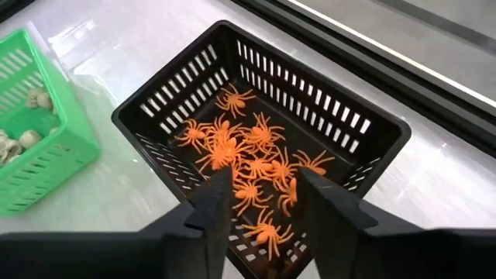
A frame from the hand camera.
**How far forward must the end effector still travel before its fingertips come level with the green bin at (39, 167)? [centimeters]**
About 7.4 centimeters.

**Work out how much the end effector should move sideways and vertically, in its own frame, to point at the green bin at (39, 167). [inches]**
Shift 6.6 inches left and 1.2 inches down.

